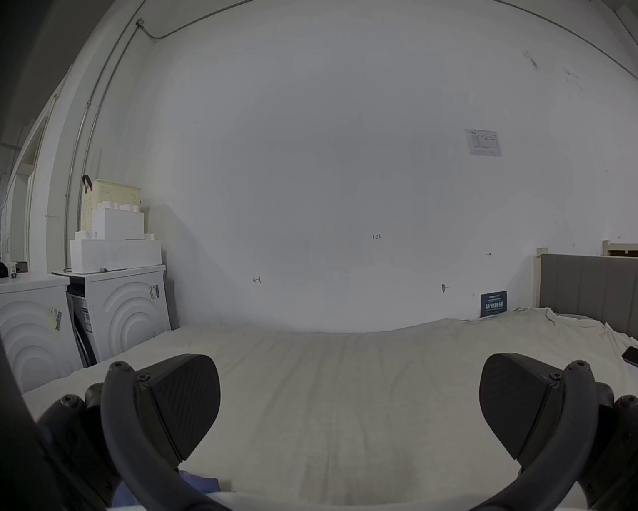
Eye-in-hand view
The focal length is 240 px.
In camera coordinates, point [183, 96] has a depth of 1.34m.
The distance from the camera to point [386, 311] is 1.15m.
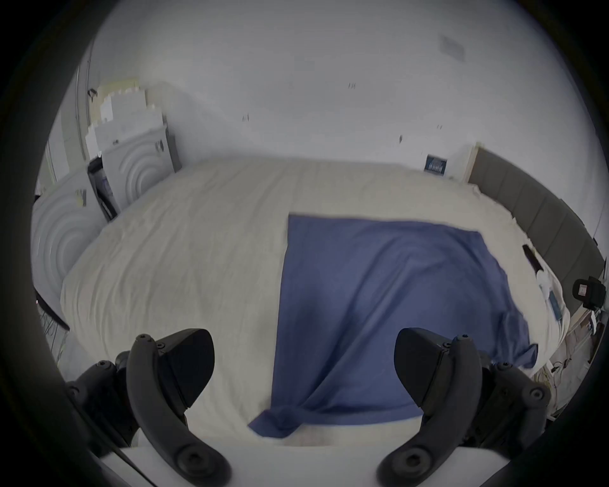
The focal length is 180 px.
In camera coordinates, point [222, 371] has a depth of 0.20m.
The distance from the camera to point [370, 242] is 0.42m.
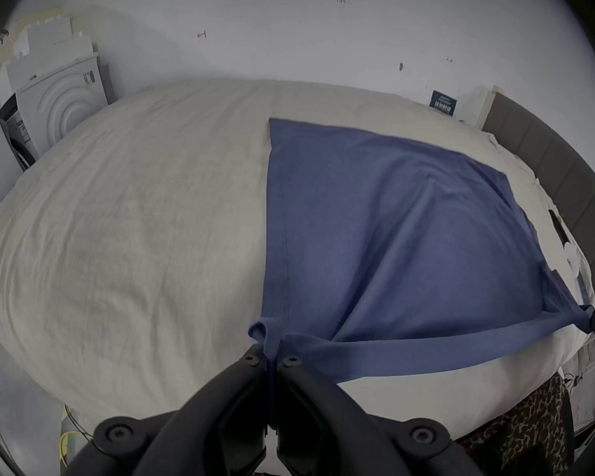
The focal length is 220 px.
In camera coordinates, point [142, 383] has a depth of 0.11m.
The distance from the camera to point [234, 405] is 0.06m.
